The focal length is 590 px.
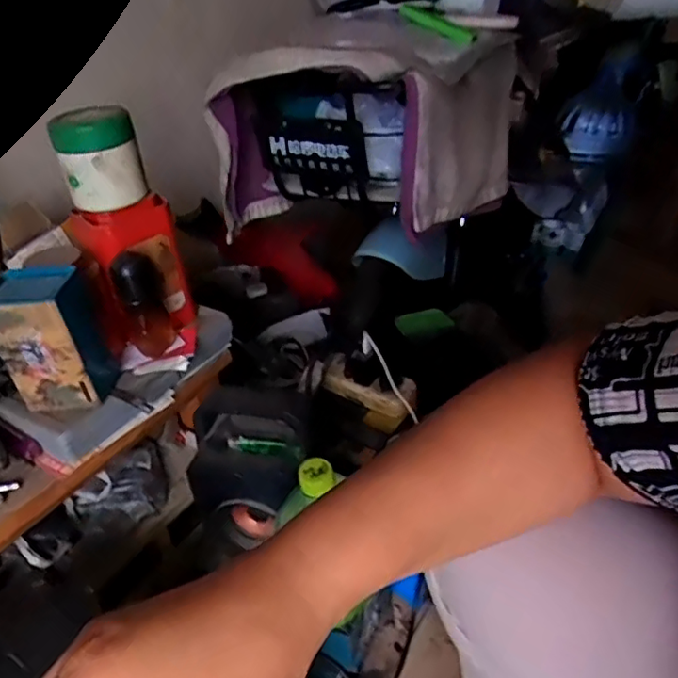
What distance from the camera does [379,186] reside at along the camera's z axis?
765 millimetres

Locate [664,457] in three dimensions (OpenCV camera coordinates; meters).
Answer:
(0.149, 0.054, 0.272)

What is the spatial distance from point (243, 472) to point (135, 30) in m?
0.781

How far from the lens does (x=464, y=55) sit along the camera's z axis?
643 millimetres

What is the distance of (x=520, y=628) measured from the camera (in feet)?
1.273

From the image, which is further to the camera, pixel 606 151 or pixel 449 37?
pixel 606 151

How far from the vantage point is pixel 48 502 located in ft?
1.778

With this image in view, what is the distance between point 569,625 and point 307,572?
229 mm

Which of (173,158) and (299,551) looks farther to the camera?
(173,158)

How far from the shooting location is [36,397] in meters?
0.562

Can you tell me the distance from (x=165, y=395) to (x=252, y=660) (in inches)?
17.85

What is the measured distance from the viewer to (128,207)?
0.598 metres

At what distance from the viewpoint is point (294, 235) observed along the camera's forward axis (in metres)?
1.169

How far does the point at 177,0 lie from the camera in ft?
3.085

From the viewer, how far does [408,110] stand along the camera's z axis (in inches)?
25.27

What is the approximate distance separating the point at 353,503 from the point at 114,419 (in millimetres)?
397

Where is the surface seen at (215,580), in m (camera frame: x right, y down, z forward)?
(-0.049, 0.095, 0.233)

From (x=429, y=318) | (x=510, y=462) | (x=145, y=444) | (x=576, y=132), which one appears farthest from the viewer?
(x=576, y=132)

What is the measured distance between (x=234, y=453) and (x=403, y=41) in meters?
0.503

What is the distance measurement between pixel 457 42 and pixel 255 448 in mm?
501

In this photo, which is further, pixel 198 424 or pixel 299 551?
pixel 198 424

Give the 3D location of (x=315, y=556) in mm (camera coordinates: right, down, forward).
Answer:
(-9, 90, 244)

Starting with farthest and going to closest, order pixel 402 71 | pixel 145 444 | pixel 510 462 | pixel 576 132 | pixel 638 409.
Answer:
pixel 576 132
pixel 145 444
pixel 402 71
pixel 510 462
pixel 638 409
